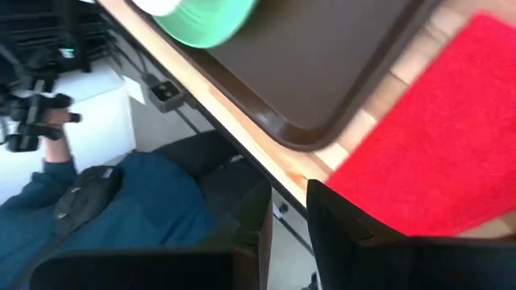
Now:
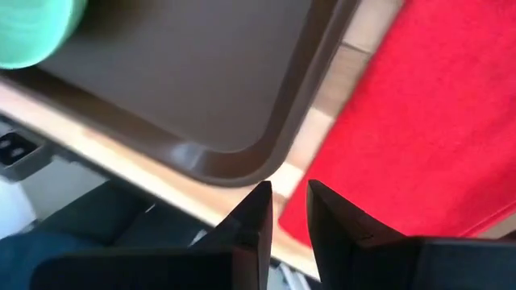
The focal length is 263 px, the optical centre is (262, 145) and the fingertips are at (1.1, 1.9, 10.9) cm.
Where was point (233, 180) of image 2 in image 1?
[297, 145]
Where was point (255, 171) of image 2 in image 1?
[312, 144]
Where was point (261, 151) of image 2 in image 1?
[320, 132]
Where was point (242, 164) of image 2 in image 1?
[305, 137]
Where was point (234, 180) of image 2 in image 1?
[298, 145]
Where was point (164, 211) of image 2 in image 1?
[248, 160]
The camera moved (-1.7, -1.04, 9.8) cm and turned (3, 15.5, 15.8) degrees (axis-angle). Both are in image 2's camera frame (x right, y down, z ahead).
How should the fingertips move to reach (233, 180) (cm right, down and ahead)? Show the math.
Match in image 1: (297, 145)
Lens distortion: small
Corrected for the turn = (297, 145) rotated by (-3, -15.5, -15.8) degrees = (227, 159)
Disparity in y = 159 - 180 = -21 px
Pixels from centre = 159 - 145 = 14 px
Depth = (focal length × move down - pixels from centre × move ahead) / disparity = (263 × (-1.04) - 14 × 9.8) / (-21) = (-273.52 - 137.2) / (-21) = -410.72 / (-21) = 19.6 cm
Right of the camera = (x - centre x) × depth / focal length = (233 - 262) × 19.6 / 263 = -2.2 cm
Down from the camera = (y - centre y) × depth / focal length = (180 - 145) × 19.6 / 263 = 2.6 cm
Offset = (right, down, depth) - fingertips = (-2.2, 2.6, 19.6) - (1.1, 1.9, 10.9) = (-3.3, 0.7, 8.7) cm
Would the fingertips close on that exact spot? no
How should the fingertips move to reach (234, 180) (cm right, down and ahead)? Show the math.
Match in image 1: (298, 145)
Lens distortion: small
Corrected for the turn = (298, 145) rotated by (-3, -15.5, -15.8) degrees = (228, 159)
Disparity in y = 159 - 180 = -21 px
Pixels from centre = 159 - 145 = 14 px
Depth = (focal length × move down - pixels from centre × move ahead) / disparity = (263 × (-1.04) - 14 × 9.8) / (-21) = (-273.52 - 137.2) / (-21) = -410.72 / (-21) = 19.6 cm
Right of the camera = (x - centre x) × depth / focal length = (234 - 262) × 19.6 / 263 = -2.1 cm
Down from the camera = (y - centre y) × depth / focal length = (180 - 145) × 19.6 / 263 = 2.6 cm
Offset = (right, down, depth) - fingertips = (-2.1, 2.6, 19.6) - (1.1, 1.9, 10.9) = (-3.2, 0.7, 8.7) cm
Would the fingertips close on that exact spot? no
